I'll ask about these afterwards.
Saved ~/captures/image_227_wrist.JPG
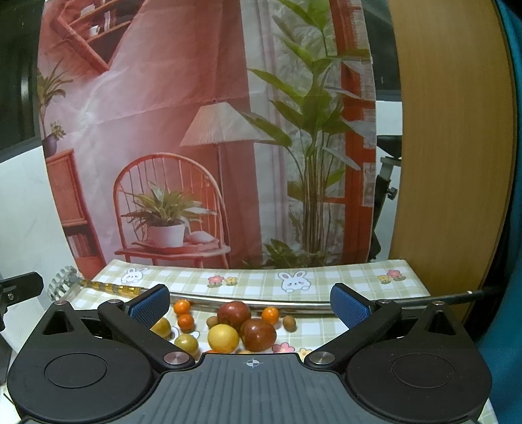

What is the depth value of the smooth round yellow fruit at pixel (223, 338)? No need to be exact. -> 39 cm.
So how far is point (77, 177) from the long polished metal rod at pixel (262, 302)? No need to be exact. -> 82 cm.
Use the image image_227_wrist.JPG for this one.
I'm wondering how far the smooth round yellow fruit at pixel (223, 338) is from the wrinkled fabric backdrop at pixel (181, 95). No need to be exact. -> 67 cm.
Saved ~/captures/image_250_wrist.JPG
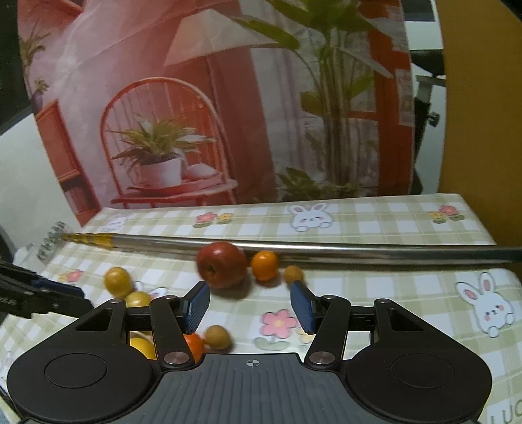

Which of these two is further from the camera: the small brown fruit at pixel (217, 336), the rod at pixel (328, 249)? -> The rod.
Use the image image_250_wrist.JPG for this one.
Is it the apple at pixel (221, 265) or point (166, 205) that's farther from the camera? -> Point (166, 205).
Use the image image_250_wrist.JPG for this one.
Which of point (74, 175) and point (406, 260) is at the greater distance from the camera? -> Point (74, 175).
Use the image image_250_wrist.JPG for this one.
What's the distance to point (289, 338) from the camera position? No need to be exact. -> 24 cm.
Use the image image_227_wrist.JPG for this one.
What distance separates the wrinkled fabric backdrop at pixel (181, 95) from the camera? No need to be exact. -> 68 cm.
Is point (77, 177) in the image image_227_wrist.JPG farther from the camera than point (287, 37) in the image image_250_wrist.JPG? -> Yes.
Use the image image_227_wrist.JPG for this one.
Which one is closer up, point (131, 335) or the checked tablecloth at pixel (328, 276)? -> Point (131, 335).
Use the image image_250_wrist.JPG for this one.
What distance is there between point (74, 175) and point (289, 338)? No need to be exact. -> 93 cm.
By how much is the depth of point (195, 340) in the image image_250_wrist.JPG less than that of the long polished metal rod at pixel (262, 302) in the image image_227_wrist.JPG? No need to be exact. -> 27 cm.
